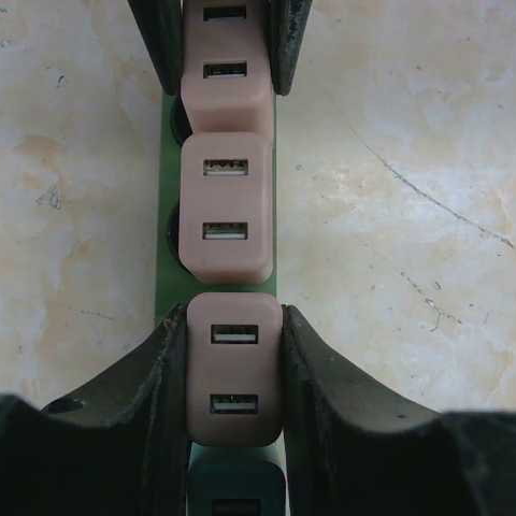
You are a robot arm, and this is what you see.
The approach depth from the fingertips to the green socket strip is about 1.9 cm.
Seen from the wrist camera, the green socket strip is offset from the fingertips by 2.0 cm to the left.
